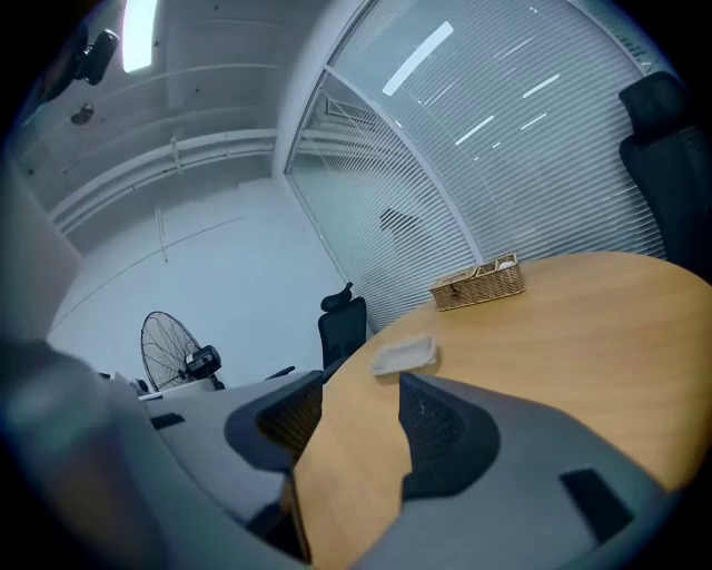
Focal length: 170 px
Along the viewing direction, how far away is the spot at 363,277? approximately 1399 mm
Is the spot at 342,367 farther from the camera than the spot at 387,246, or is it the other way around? the spot at 387,246
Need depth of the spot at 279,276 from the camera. approximately 1487 mm
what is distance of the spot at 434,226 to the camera approximately 797 mm
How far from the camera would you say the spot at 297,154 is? approximately 1310 mm
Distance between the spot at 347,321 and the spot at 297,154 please approximately 1599 mm
